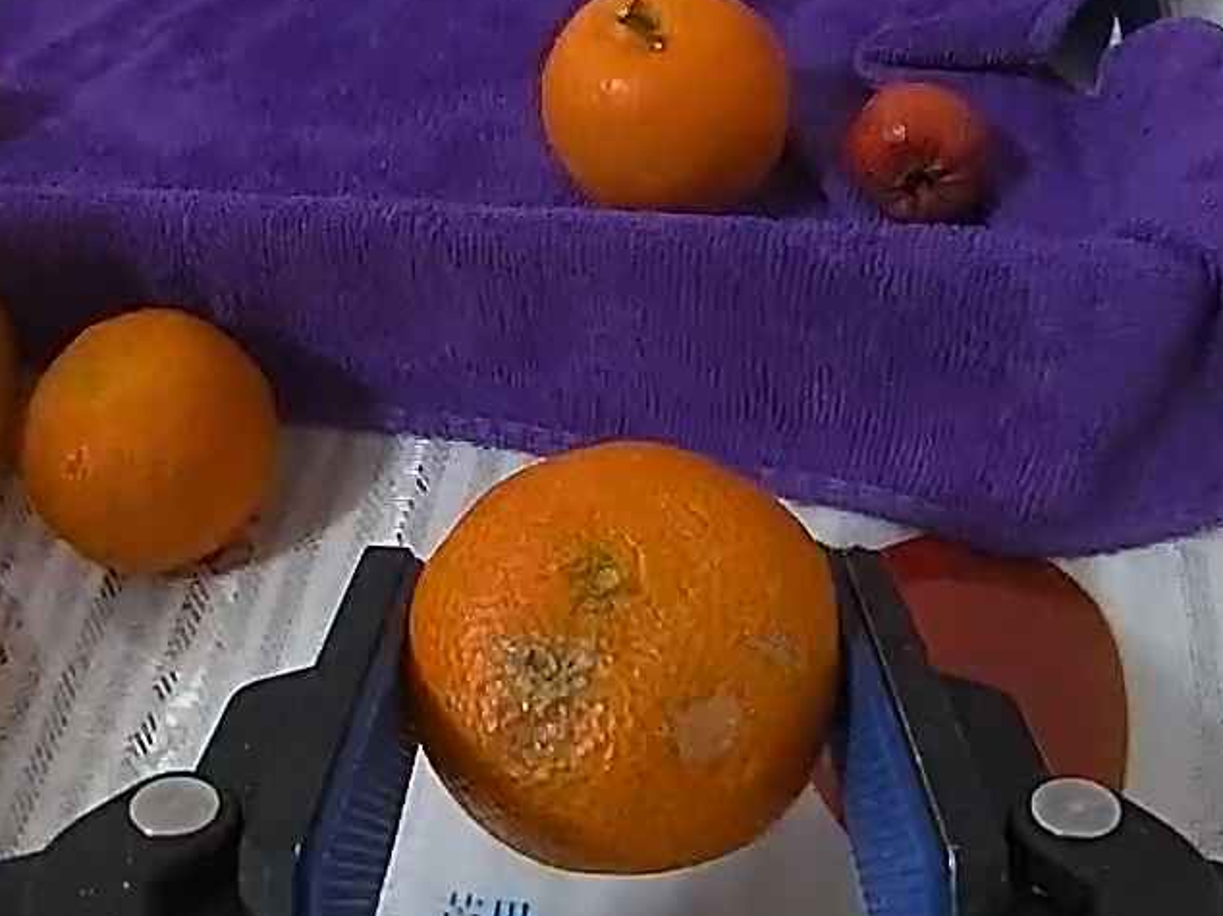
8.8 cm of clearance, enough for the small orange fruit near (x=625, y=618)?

Yes.

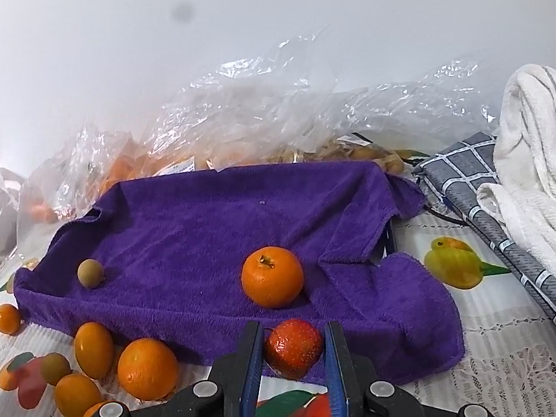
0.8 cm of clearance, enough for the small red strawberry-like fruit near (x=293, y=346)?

No.

